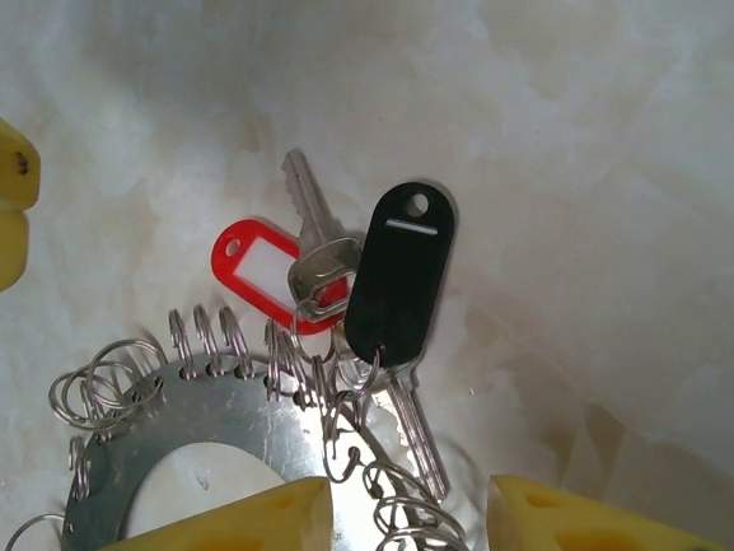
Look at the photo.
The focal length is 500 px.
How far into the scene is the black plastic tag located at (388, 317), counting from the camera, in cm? That's 13 cm.
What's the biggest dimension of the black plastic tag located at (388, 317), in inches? About 2 in.
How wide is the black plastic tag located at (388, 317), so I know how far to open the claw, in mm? My estimate is 22 mm.
